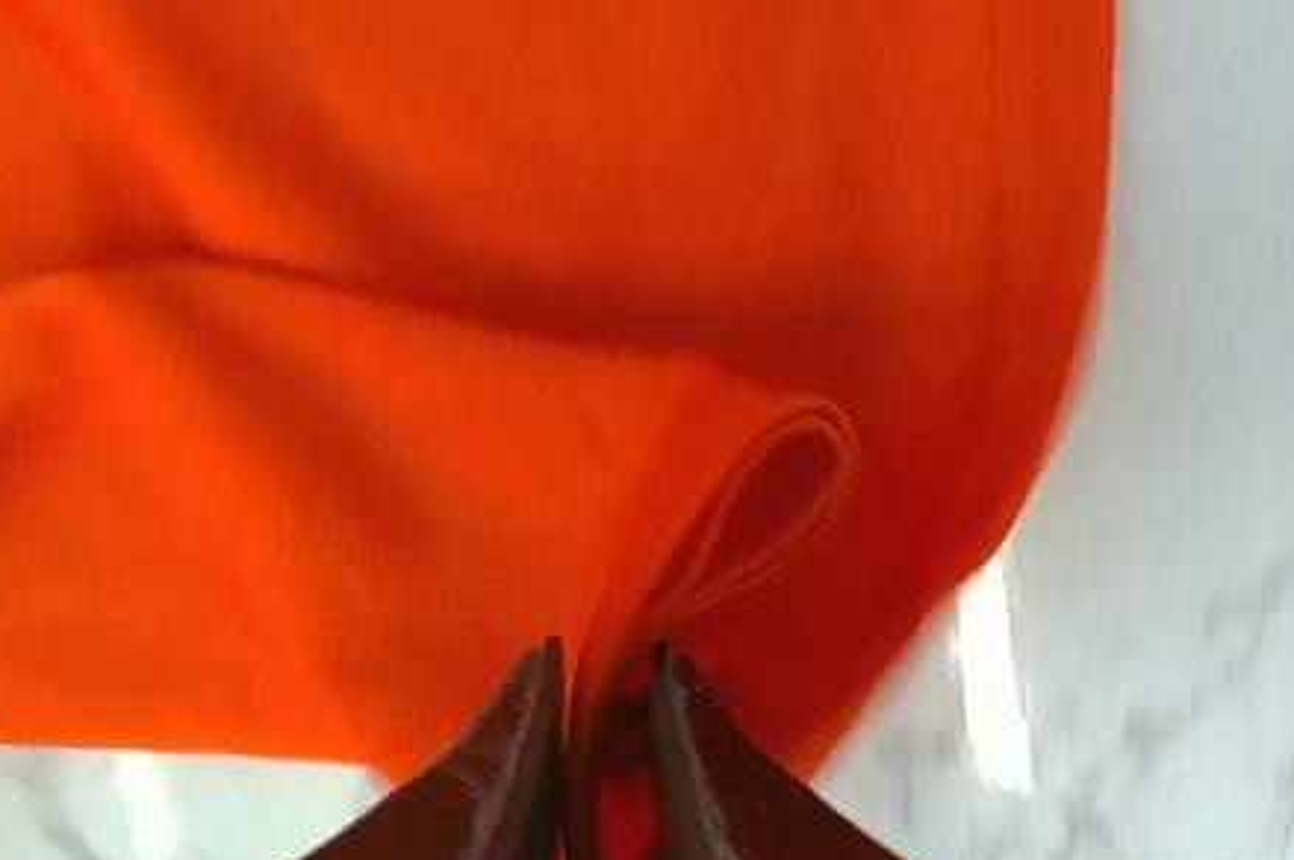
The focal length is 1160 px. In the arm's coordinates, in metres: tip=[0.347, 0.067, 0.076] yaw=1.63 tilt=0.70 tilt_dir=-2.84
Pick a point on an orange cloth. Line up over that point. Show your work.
Orange cloth: pixel (287, 266)
Where the gripper would land: (670, 576)
Error right in the image ≈ -0.068 m
Error up in the image ≈ 0.055 m
Image right, in the arm's axes = (cos(yaw), sin(yaw)) = (cos(1.63), sin(1.63)) = (-0.059, 0.998)
Image up, in the arm's axes = (-sin(yaw), cos(yaw)) = (-0.998, -0.059)
Move = error right × image right + error up × image up = -0.068 × (-0.059, 0.998) + 0.055 × (-0.998, -0.059) = (-0.051, -0.071) m
Target = tip + move = (0.347, 0.067) + (-0.051, -0.071) = (0.296, -0.004) m
Length of the move = √((-0.051)² + (-0.071)²) = 0.087 m
Lined up already (within 0.02 m)? 0.087 ≥ 0.02, so no
